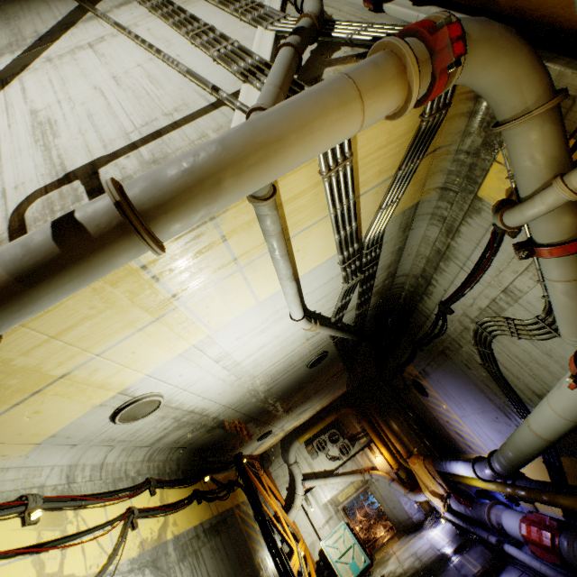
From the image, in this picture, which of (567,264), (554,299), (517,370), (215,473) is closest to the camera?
(567,264)

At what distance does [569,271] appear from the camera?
346cm

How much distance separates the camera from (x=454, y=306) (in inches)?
271

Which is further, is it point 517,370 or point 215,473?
point 215,473

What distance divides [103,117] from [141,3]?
3.81 m

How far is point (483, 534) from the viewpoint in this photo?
31.1 feet

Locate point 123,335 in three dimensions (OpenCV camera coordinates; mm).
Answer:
(-2054, 588, 3582)

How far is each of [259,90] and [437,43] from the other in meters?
1.89

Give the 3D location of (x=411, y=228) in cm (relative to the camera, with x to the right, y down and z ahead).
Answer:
(257, -125, 602)

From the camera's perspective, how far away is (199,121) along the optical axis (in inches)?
136

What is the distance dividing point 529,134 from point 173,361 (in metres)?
5.45

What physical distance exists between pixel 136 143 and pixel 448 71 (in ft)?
10.8

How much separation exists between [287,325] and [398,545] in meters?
15.1

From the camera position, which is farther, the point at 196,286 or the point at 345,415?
the point at 345,415

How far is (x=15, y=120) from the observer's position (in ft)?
13.8

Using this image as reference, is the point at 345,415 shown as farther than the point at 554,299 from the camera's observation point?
Yes

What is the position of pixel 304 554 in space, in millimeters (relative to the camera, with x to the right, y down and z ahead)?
(827, 13960, 15117)

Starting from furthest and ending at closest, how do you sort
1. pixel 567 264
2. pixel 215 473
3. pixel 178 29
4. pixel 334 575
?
pixel 334 575 → pixel 215 473 → pixel 178 29 → pixel 567 264

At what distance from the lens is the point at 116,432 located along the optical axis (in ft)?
17.4

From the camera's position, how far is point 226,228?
3264mm

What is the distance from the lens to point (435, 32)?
238 cm

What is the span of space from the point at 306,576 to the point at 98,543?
12166mm

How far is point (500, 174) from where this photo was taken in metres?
4.23
